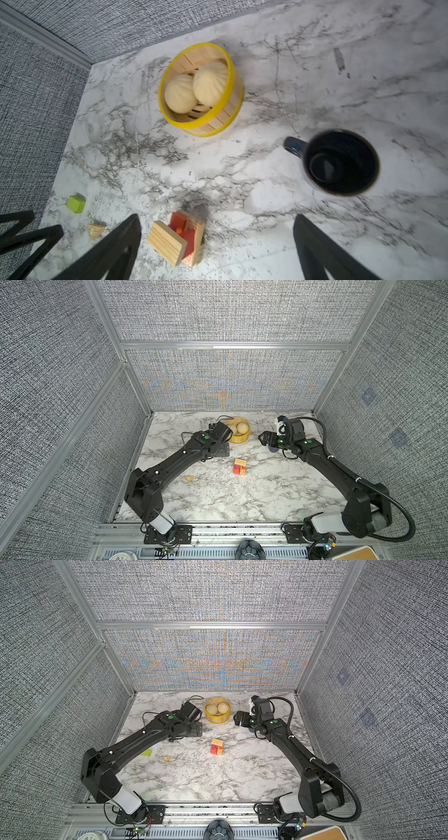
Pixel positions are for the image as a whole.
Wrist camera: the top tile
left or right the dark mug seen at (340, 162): right
